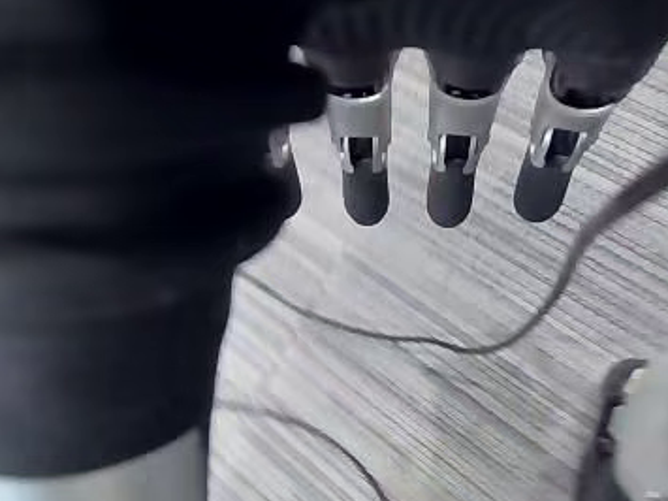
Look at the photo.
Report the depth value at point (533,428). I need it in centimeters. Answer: 56.0
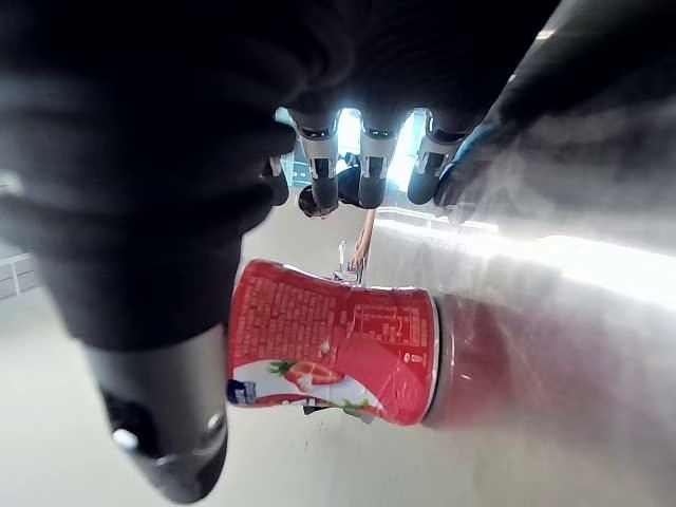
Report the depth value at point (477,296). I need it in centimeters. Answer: 11.2
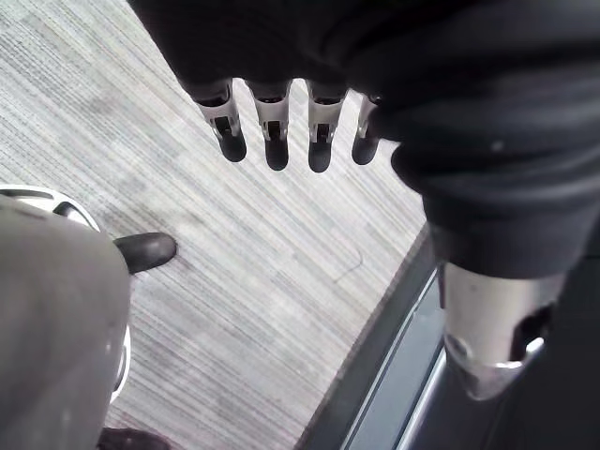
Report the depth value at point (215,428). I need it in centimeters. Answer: 54.8
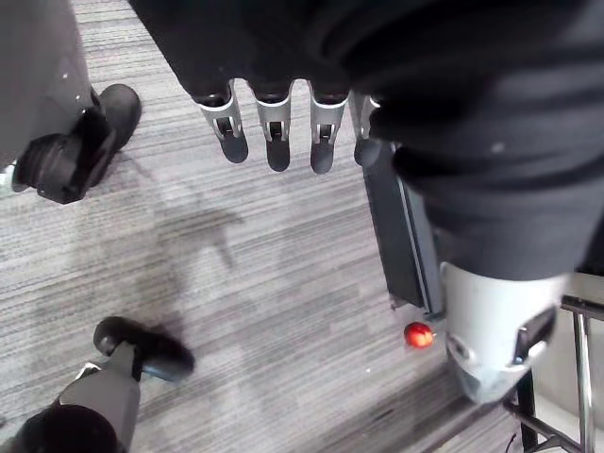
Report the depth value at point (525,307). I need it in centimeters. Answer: 7.6
